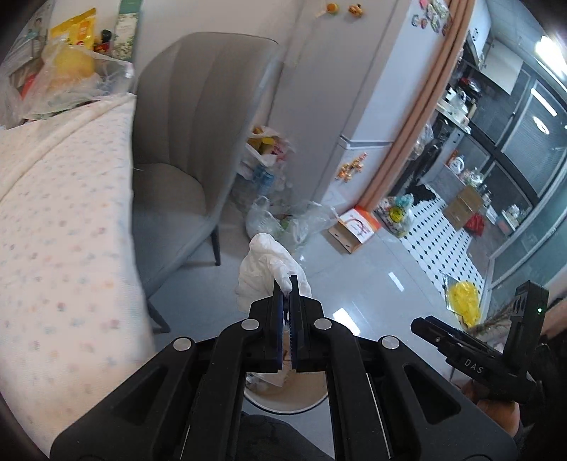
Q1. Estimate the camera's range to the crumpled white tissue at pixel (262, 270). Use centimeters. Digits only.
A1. 14.3

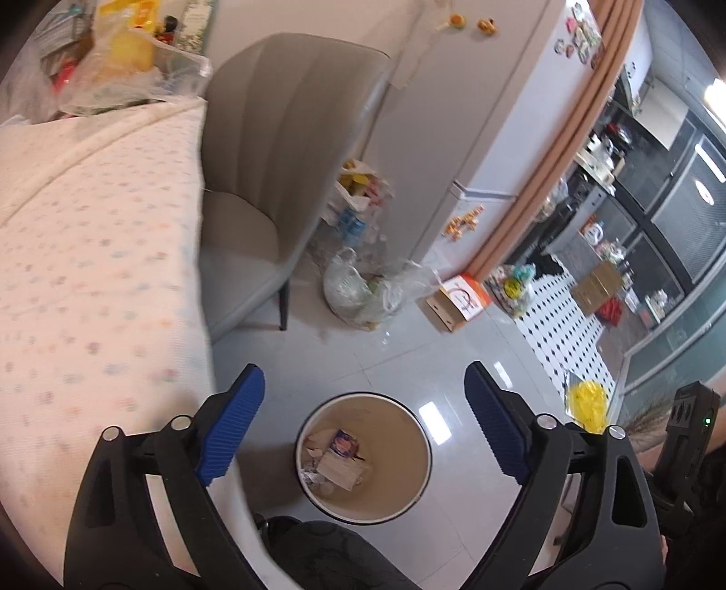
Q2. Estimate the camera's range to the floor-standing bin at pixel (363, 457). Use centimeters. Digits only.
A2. 59.1

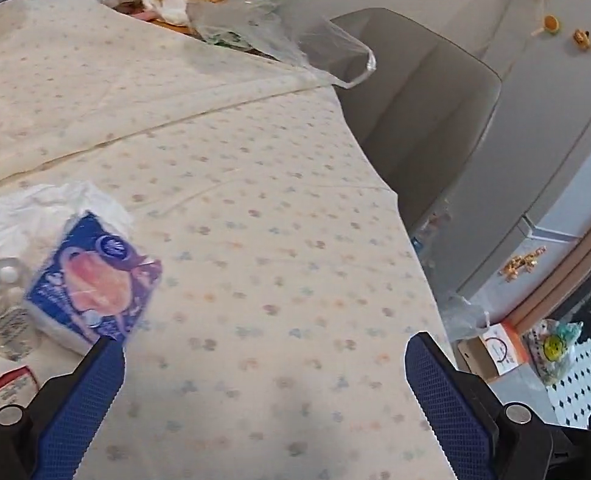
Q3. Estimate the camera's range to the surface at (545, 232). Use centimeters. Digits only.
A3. 96.1

